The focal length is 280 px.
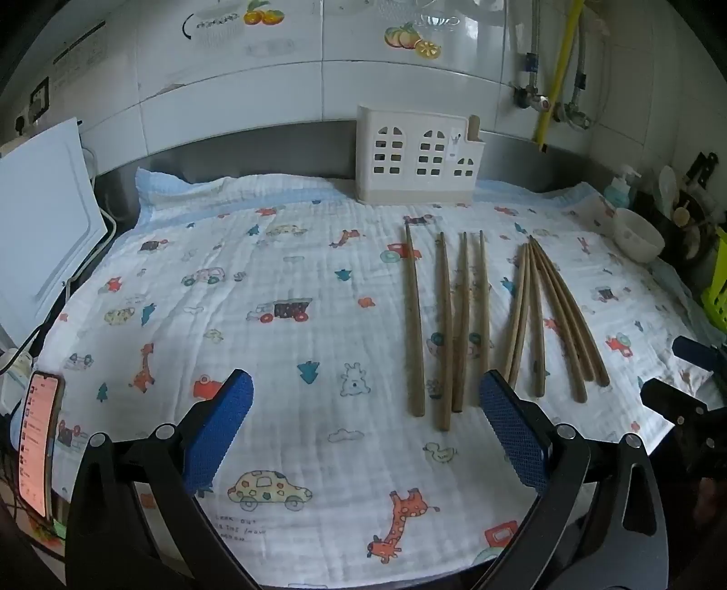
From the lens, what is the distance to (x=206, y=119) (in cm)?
34.3

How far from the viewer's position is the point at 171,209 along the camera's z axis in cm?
37.2

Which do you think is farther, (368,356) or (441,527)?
(368,356)

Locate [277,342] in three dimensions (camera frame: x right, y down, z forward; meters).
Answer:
(-0.069, 0.038, 0.209)

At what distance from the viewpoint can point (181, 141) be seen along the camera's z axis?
354mm

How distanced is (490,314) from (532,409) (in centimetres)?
17.5

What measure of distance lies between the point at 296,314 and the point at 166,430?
0.173 metres

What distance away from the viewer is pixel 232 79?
30.9 cm

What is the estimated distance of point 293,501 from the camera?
0.124 meters

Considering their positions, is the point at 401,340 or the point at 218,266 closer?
the point at 401,340

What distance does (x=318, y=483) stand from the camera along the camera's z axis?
13.4 cm

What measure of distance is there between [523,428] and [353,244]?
0.269m

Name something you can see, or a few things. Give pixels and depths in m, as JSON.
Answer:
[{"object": "white house-shaped holder", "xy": [416, 154], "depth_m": 0.345}, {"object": "printed cloth", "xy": [282, 272], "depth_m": 0.271}]

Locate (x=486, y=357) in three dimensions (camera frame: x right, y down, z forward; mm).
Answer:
(94, 50, 198)

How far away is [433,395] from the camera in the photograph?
18.1cm

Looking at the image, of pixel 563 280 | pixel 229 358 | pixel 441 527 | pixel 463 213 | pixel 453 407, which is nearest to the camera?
pixel 441 527

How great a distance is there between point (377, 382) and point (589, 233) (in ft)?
1.517

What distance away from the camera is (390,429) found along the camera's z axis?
6.40 inches
